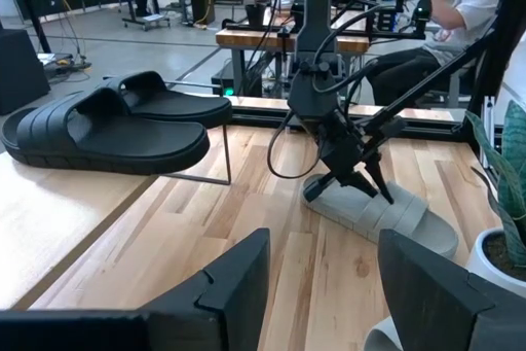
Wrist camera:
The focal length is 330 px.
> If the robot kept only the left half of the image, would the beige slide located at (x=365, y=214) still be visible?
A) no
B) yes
A) no
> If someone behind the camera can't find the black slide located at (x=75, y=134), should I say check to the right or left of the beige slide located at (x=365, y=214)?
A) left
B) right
A) left
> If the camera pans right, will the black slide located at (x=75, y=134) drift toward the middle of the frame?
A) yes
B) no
B) no
